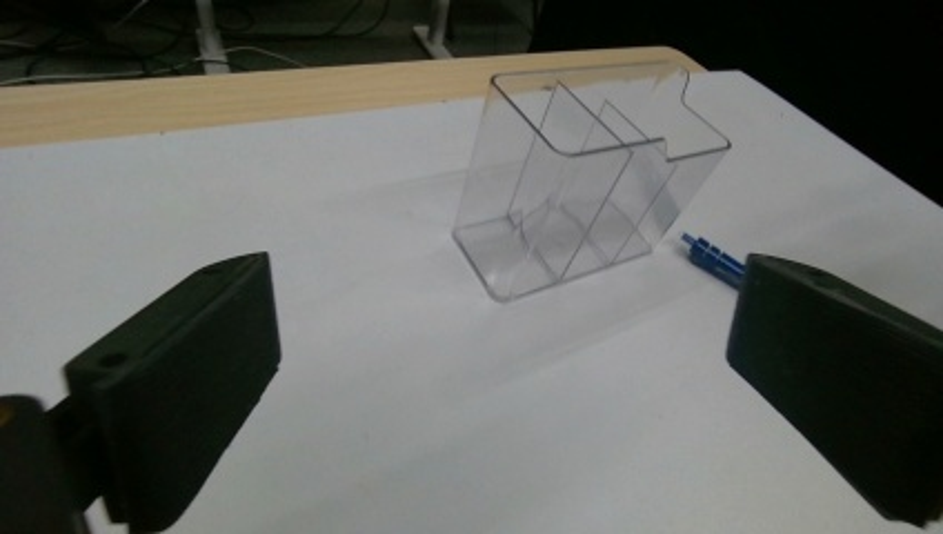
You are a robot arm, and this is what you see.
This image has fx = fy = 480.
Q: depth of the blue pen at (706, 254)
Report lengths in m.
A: Around 0.314 m
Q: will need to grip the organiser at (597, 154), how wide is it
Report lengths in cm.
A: Around 14.4 cm
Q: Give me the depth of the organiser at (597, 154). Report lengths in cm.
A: Around 19.8 cm
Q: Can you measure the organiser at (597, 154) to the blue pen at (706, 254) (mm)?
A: Around 158 mm
